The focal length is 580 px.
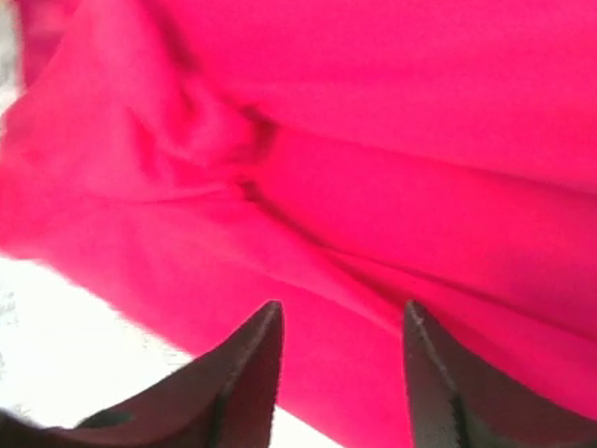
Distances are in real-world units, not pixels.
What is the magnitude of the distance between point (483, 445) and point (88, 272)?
32.4 cm

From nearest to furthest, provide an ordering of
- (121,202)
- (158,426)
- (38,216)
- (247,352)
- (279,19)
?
(158,426) → (247,352) → (279,19) → (121,202) → (38,216)

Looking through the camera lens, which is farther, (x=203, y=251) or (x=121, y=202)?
(x=121, y=202)

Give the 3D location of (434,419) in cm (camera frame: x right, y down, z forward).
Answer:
(2.2, 3.2, 9.1)

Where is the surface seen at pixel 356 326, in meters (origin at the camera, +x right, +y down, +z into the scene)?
(0.025, 0.043, 0.239)

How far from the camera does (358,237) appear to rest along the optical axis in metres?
0.241

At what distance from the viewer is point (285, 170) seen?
267 mm

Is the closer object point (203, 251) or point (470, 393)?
point (470, 393)

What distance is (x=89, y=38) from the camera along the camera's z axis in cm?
32.9

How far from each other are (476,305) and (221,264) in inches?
5.20

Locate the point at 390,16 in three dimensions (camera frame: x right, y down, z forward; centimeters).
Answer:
(3.6, -8.1, 22.4)

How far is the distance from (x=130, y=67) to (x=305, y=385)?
170 mm

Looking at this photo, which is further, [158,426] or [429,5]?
[429,5]

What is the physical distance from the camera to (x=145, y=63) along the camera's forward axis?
27.8cm

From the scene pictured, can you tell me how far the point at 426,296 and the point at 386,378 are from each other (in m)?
0.038

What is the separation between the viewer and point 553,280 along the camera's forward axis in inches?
7.43

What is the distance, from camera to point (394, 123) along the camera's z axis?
0.731ft

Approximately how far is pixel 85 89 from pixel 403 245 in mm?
212

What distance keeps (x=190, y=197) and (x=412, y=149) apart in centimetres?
12.1

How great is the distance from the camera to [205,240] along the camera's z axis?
28.7 centimetres

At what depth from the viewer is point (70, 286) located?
1.296ft

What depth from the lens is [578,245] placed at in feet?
0.601

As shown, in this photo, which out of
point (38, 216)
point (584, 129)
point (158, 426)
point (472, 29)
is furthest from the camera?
point (38, 216)
